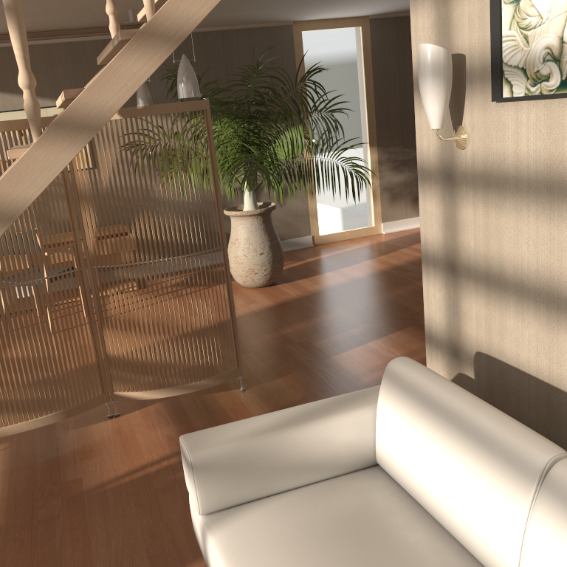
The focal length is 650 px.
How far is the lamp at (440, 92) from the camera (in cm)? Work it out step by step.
Endpoints: (433, 44), (457, 148)
Physical span ≈ 35.4 cm
Apparent span = sqrt((457 - 433)^2 + (148 - 44)^2) = 107 px
Distance from the camera = focal length * physical span / apparent span = 650 * 35.4 / 107 = 215.0 cm
